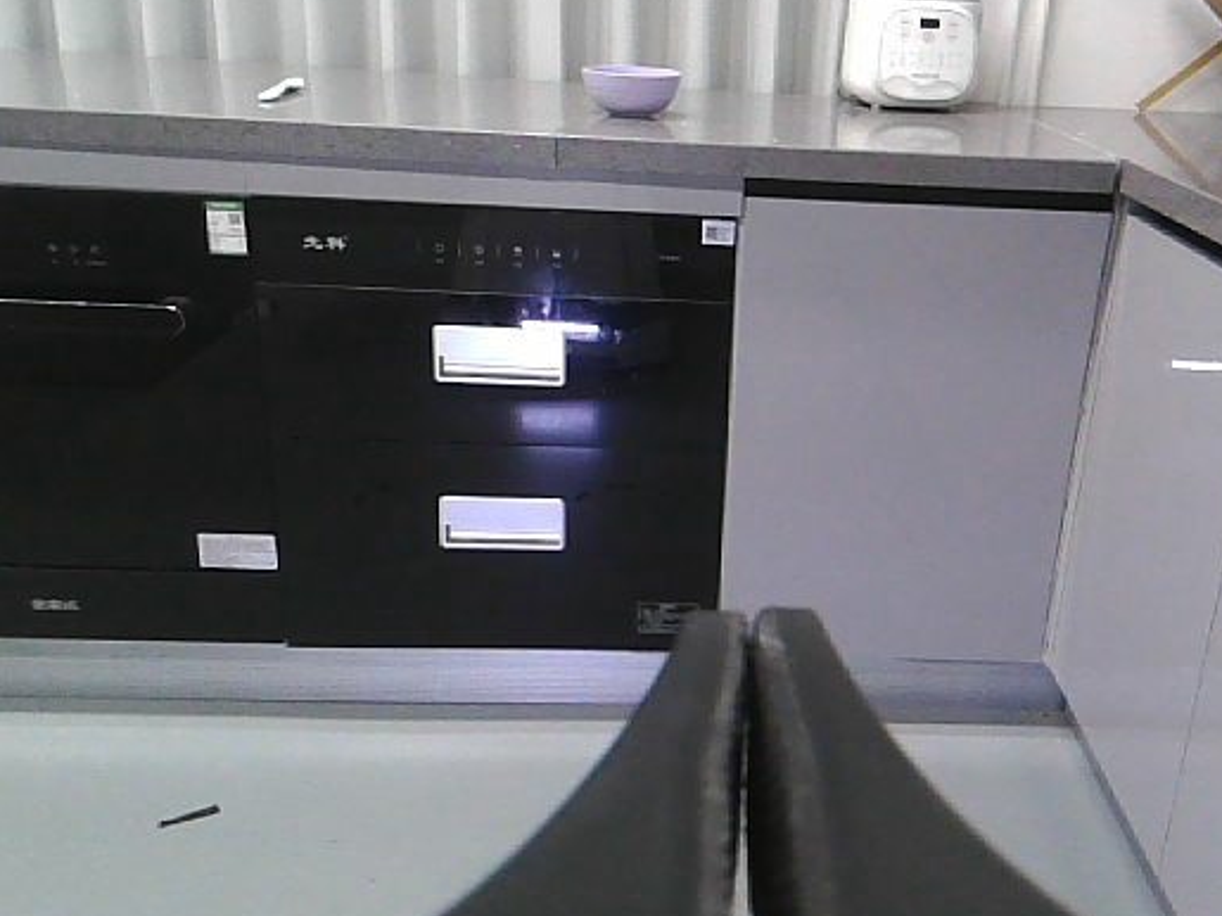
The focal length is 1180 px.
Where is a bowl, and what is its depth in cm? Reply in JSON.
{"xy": [625, 88], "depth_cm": 155.0}
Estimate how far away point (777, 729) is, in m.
0.093
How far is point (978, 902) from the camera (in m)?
0.070
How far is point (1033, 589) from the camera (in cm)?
167.6
